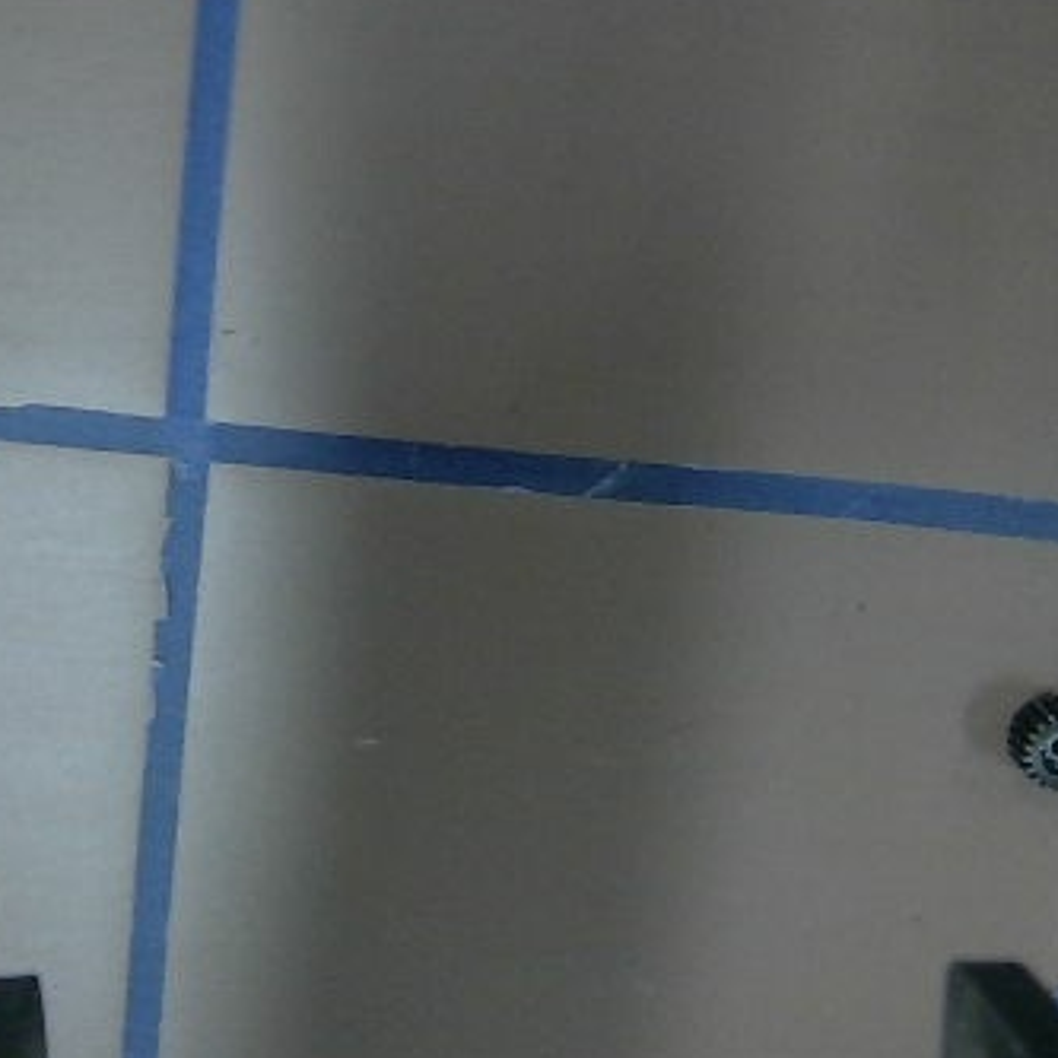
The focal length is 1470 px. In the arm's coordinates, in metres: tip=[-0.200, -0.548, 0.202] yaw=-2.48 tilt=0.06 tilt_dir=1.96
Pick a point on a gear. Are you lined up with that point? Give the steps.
Gear: pixel (1056, 741)
Going straight down, the gripper lands at: (439, 560)
Offset right in the picture ≈ 0.154 m
Offset up in the picture ≈ -0.050 m
Picture right, in the arm's axes = (cos(yaw), sin(yaw)) = (cos(-2.48), sin(-2.48)) = (-0.789, -0.614)
Picture up, in the arm's axes = (-sin(yaw), cos(yaw)) = (0.614, -0.789)
Move = offset right * picture right + offset up * picture up = 0.154 * (-0.789, -0.614) + (-0.050) * (0.614, -0.789) = (-0.152, -0.055) m
Goal = tip + move = (-0.200, -0.548) + (-0.152, -0.055) = (-0.352, -0.603) m
Distance to move = sqrt((-0.152)^2 + (-0.055)^2) = 0.162 m
Lined up (within 0.02 m)? 0.162 >= 0.02, so no
